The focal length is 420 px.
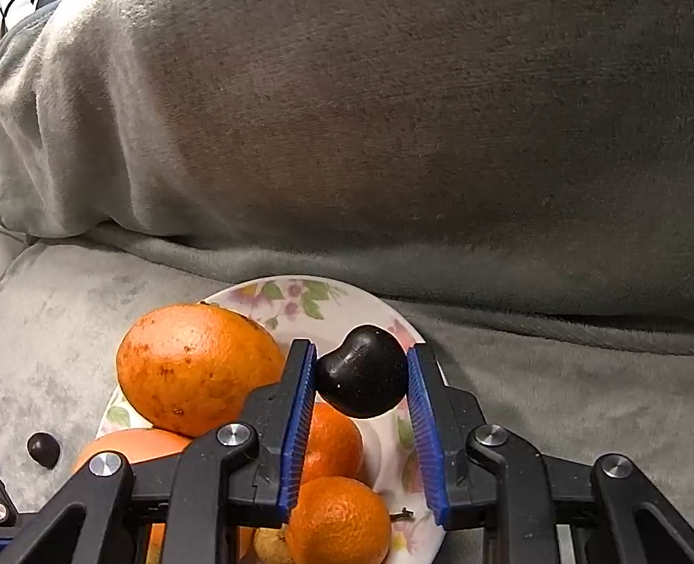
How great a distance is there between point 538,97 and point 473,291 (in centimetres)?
10.5

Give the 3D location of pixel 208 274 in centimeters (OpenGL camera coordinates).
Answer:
(-9.6, 0.4, -28.4)

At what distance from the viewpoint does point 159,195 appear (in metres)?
0.239

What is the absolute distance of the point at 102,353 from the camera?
271mm

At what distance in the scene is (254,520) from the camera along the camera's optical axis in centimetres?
6.9

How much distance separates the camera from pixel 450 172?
0.465ft

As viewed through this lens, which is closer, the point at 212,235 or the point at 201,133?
the point at 201,133

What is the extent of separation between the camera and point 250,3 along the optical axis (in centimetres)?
11.2

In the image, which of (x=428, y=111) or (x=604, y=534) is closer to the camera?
(x=604, y=534)

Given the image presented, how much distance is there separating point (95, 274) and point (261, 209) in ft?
0.740

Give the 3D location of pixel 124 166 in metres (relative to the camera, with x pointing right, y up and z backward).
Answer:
(-0.149, 0.074, -0.247)

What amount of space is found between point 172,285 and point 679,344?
314mm

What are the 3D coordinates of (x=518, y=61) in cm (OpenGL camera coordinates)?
(4.6, 5.9, -9.6)

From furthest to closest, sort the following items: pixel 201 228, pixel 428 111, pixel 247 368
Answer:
1. pixel 201 228
2. pixel 247 368
3. pixel 428 111

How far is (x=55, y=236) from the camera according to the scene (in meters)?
0.390

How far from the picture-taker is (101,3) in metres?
0.142

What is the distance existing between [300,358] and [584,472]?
0.075m

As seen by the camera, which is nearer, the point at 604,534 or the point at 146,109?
the point at 604,534

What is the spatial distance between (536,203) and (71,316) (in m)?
0.358

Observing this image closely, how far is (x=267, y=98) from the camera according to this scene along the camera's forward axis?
0.463ft

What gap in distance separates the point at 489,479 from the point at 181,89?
0.166 meters

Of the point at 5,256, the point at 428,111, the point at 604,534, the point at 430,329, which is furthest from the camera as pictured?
the point at 5,256

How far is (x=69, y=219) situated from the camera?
31.5 centimetres
